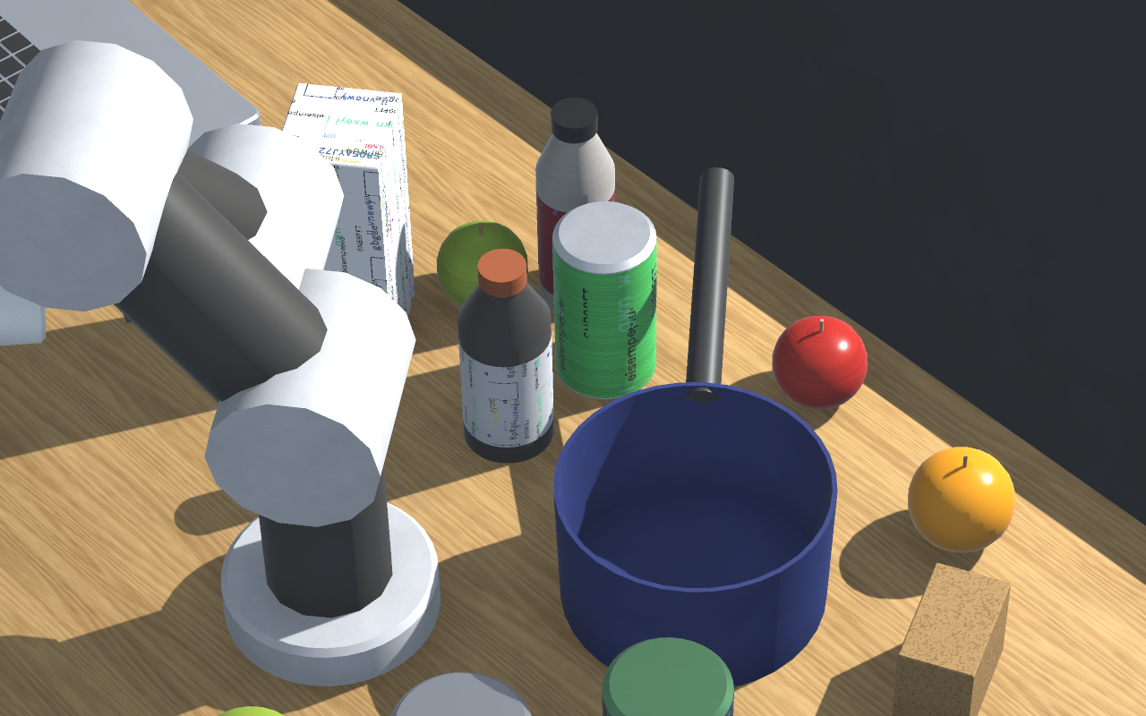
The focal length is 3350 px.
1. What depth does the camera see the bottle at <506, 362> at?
Approximately 208 centimeters.
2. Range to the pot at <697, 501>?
Somewhere near 212 centimeters.
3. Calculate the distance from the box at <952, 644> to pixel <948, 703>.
roughly 4 centimeters
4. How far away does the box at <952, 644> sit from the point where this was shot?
Roughly 196 centimeters.
